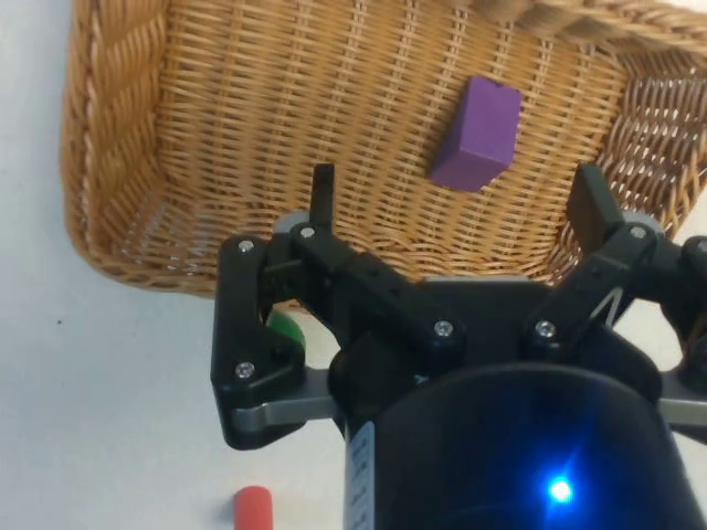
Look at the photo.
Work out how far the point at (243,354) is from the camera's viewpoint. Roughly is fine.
I'd say 147 millimeters.
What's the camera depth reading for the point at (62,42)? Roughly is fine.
It's 323 millimeters away.
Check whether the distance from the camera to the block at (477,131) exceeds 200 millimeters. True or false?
True.
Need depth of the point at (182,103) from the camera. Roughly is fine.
That's 337 millimeters.
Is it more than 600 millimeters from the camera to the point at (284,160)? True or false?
False.
